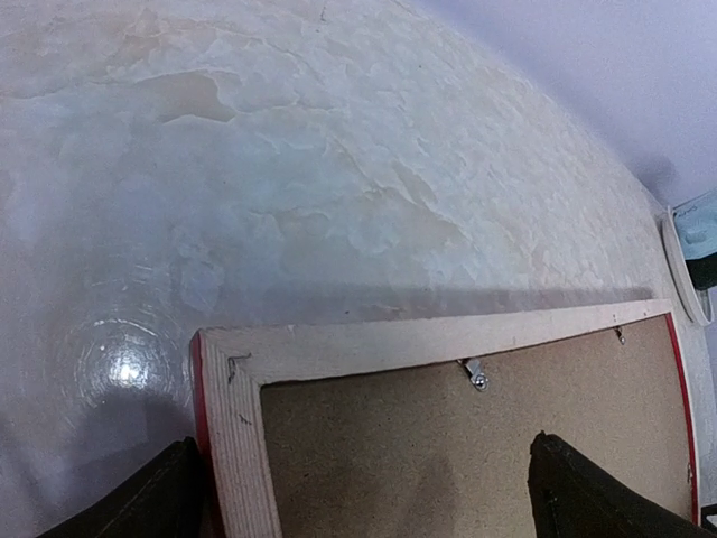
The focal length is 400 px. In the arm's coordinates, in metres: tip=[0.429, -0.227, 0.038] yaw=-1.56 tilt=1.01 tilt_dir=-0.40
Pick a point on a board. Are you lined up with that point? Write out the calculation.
Board: at (448, 450)
Spot straight below the gripper: (330, 462)
Offset right in the image ~ 0.049 m
Offset up in the image ~ 0.001 m
Image right, in the arm's axes = (cos(yaw), sin(yaw)) = (cos(-1.56), sin(-1.56)) = (0.011, -1.000)
Image up, in the arm's axes = (-sin(yaw), cos(yaw)) = (1.000, 0.011)
Move = offset right * image right + offset up * image up = 0.049 * (0.011, -1.000) + 0.001 * (1.000, 0.011) = (0.002, -0.049) m
New position = tip + move = (0.429, -0.227) + (0.002, -0.049) = (0.431, -0.276) m
Length of the move = sqrt(0.002**2 + (-0.049)**2) = 0.049 m
Lined up (within 0.02 m)? 0.049 >= 0.02, so no
